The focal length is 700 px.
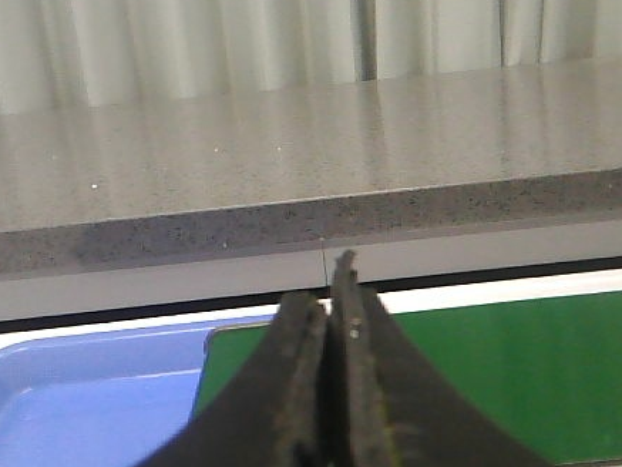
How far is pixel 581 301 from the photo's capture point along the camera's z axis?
1.453 feet

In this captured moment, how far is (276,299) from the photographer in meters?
0.649

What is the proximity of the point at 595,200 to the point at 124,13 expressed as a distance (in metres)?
0.876

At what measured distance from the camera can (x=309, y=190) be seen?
24.84 inches

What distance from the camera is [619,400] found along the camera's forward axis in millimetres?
346

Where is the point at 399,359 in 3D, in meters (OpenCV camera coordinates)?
(0.012, 0.016, 0.093)

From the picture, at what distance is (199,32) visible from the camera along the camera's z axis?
1204 millimetres

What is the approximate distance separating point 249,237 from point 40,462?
0.239m

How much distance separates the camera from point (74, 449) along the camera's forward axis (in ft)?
1.542

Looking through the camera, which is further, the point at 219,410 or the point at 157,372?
the point at 157,372

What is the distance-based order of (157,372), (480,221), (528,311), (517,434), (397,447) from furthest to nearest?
(480,221)
(157,372)
(528,311)
(517,434)
(397,447)

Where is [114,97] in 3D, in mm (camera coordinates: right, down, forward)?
(-348, -241, 1233)

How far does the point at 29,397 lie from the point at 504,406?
0.354m

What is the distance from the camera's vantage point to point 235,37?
1212 millimetres

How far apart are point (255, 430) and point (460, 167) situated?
23.51 inches

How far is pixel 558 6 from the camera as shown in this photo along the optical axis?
1.182 metres

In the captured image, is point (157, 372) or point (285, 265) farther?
point (285, 265)

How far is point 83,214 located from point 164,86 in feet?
2.164

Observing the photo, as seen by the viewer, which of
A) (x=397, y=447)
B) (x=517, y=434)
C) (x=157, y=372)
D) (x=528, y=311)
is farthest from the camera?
(x=157, y=372)

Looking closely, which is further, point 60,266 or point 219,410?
point 60,266

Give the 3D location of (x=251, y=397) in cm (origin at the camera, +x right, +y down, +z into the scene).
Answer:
(-0.7, 2.0, 8.6)

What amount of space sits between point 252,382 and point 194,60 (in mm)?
1196

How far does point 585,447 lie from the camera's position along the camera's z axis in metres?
0.317
